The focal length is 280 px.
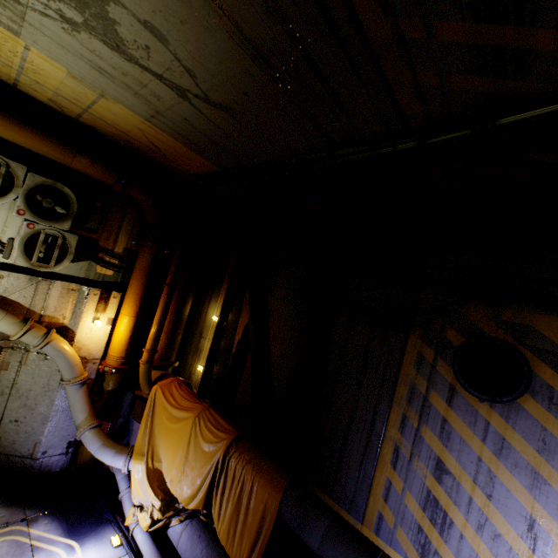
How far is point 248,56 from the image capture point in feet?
9.12

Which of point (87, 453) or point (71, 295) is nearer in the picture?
point (71, 295)

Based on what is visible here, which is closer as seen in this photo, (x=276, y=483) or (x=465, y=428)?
(x=465, y=428)

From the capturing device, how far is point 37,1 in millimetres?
2828

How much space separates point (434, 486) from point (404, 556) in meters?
1.06

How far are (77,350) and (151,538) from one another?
3.80m

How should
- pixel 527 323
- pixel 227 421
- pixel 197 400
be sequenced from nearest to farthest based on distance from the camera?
pixel 527 323 → pixel 227 421 → pixel 197 400

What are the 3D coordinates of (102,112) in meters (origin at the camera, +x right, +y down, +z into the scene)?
(-3.02, -2.85, 4.77)

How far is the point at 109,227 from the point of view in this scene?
21.0ft

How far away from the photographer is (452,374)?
3930 mm

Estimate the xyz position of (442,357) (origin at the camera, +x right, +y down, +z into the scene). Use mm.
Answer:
(2374, 1146, 4051)

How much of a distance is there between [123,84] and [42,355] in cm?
546

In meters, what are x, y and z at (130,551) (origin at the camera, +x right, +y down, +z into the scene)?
(-2.52, 4.62, 4.73)

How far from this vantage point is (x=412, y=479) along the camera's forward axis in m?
3.95

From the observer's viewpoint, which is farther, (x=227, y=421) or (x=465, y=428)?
(x=227, y=421)

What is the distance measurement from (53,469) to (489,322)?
28.8 feet

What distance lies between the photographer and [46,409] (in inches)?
228

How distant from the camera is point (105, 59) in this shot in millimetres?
3418

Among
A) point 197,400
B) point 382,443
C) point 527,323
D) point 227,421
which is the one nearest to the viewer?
point 527,323

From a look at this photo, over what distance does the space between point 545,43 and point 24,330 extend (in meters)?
7.63

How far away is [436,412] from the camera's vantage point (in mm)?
3953

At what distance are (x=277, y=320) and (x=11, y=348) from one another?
17.9 feet

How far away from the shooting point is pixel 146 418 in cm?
582
